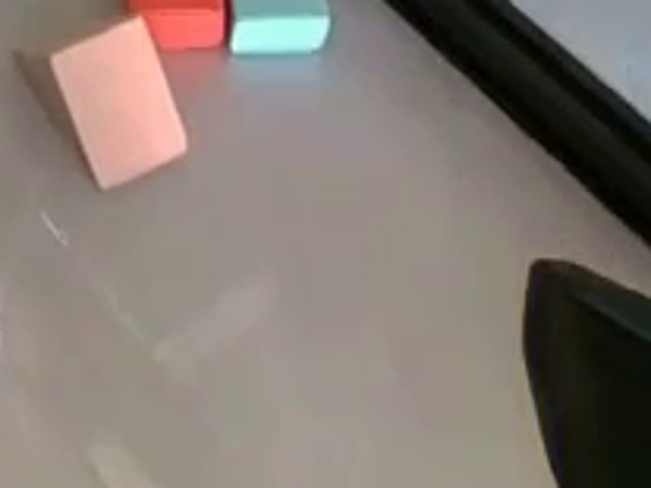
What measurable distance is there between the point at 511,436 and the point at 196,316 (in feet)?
0.275

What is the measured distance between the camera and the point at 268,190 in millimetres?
292

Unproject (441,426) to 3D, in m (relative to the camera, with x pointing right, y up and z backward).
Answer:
(0.028, -0.045, -0.266)

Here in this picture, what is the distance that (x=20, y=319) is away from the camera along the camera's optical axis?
26.0 centimetres

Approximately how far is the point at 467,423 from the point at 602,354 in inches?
6.86

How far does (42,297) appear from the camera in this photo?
0.264 metres

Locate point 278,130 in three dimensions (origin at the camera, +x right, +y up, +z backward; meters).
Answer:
(-0.015, 0.034, -0.302)

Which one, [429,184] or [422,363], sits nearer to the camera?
[422,363]

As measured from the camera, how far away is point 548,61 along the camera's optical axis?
12.24 inches

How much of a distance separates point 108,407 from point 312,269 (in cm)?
6.7

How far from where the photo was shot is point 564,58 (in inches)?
12.28

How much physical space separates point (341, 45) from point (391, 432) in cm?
12.4

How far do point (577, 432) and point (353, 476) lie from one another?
0.524 ft

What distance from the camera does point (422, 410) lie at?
26.8 cm

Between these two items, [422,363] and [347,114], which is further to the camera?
[347,114]

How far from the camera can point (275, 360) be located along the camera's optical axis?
26.7 centimetres

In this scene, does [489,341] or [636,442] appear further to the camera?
[489,341]

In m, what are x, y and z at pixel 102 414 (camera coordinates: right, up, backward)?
(-0.056, -0.042, -0.252)

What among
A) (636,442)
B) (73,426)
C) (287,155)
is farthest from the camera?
(287,155)

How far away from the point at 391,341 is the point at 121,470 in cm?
7.8

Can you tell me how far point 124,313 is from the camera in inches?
10.47

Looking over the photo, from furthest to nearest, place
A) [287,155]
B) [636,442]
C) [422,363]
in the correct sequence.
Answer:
[287,155]
[422,363]
[636,442]

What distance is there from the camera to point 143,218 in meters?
0.281
